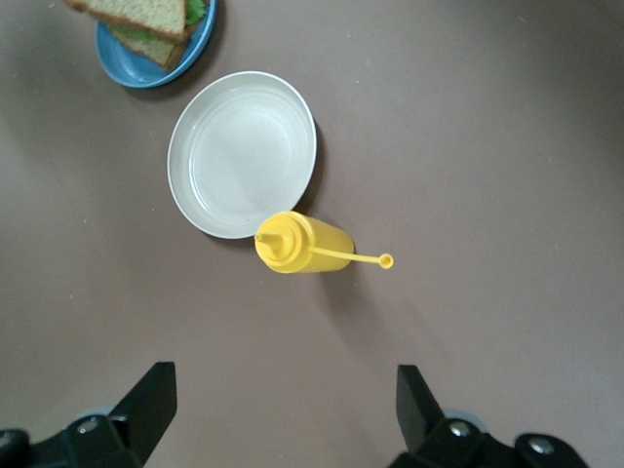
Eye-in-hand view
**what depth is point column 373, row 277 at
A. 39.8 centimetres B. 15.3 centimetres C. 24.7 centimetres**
A

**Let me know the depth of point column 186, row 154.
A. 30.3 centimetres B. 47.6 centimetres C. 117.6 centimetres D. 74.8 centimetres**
B

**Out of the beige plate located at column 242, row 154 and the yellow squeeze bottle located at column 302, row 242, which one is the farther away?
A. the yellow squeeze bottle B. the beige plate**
B

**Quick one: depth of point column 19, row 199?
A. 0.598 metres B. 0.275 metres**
A

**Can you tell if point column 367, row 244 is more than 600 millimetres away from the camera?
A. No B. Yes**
A

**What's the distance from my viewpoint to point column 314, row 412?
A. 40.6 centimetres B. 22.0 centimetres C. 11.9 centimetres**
A

